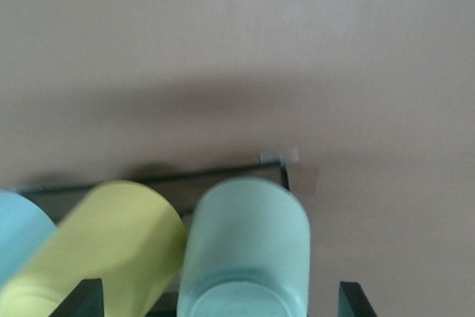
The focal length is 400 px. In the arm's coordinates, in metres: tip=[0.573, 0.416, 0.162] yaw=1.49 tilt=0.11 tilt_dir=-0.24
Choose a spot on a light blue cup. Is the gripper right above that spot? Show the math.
Light blue cup: pixel (242, 304)
Going straight down, the gripper lands at: (224, 290)
Offset right in the picture ≈ 0.007 m
Offset up in the picture ≈ -0.005 m
Picture right, in the arm's axes = (cos(yaw), sin(yaw)) = (cos(1.49), sin(1.49)) = (0.081, 0.997)
Picture up, in the arm's axes = (-sin(yaw), cos(yaw)) = (-0.997, 0.081)
Move = offset right × picture right + offset up × picture up = 0.007 × (0.081, 0.997) + (-0.005) × (-0.997, 0.081) = (0.006, 0.007) m
New position = tip + move = (0.573, 0.416) + (0.006, 0.007) = (0.579, 0.423) m
Length of the move = √(0.006² + 0.007²) = 0.009 m
Lined up (within 0.02 m)? 0.009 < 0.02, so yes
